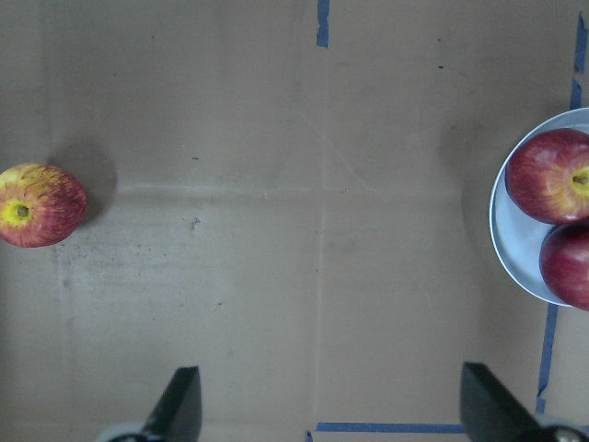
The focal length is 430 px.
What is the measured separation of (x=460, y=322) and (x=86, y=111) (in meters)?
0.408

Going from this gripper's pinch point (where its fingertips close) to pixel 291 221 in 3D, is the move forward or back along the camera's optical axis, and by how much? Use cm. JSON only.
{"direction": "forward", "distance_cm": 24.8}

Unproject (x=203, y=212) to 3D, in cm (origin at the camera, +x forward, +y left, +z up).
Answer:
(40.6, 8.8, 0.8)

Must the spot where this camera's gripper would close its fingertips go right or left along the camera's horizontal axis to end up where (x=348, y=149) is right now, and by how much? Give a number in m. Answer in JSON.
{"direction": "right", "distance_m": 0.037}

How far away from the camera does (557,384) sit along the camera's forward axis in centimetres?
43.5

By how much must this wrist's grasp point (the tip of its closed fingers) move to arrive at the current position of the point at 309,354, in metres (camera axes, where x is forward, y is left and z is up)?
(0.266, -0.001, -0.075)

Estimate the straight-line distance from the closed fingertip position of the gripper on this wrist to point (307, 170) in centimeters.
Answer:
26.3

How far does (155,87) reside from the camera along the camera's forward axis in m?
0.389

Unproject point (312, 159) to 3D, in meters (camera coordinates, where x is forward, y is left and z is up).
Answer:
(0.400, -0.015, 0.057)

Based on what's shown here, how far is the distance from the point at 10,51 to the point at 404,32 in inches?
13.95

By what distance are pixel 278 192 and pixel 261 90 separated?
0.094 m

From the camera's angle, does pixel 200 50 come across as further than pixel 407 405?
No

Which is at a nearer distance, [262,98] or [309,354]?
[262,98]

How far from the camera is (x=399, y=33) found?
15.19 inches

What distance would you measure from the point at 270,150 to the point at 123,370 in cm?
26.1

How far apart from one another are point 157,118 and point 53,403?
0.997 feet

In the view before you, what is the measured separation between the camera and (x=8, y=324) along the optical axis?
417 mm

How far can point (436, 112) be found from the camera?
396 mm

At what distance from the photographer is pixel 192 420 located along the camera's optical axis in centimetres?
13.6

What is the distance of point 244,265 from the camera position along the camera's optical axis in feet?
1.356

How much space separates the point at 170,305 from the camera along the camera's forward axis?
1.369ft

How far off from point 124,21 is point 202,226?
195 mm

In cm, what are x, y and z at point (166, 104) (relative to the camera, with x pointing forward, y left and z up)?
(39.1, 11.9, 10.7)

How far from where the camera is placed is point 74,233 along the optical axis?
1.333 ft
